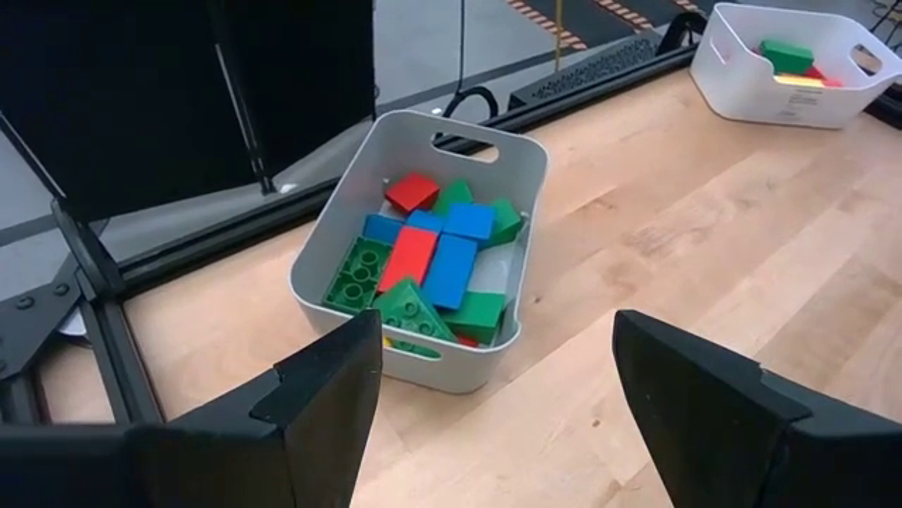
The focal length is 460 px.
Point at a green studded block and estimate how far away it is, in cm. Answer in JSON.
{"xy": [353, 289], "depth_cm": 33.5}
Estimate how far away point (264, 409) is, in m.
0.063
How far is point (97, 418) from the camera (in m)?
0.282
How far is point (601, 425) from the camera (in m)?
0.310
